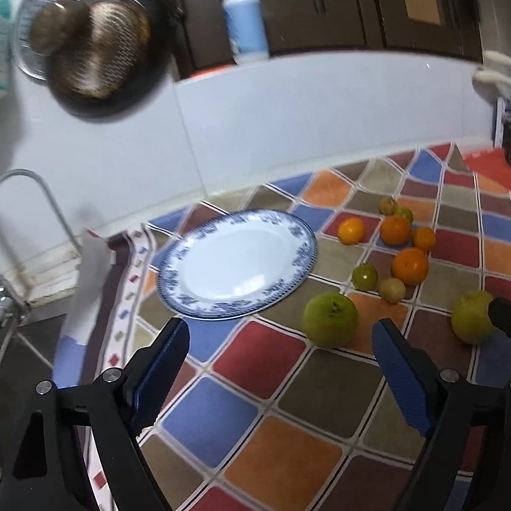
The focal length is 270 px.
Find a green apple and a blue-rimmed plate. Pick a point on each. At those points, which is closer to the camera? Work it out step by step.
Green apple: pixel (329, 318), depth ≈ 20.9 cm
Blue-rimmed plate: pixel (242, 261), depth ≈ 35.3 cm
Compare the depths: 20.9 < 35.3
Answer: green apple
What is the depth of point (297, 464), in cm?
15.0
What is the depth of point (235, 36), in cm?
31.7
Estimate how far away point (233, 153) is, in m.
0.420
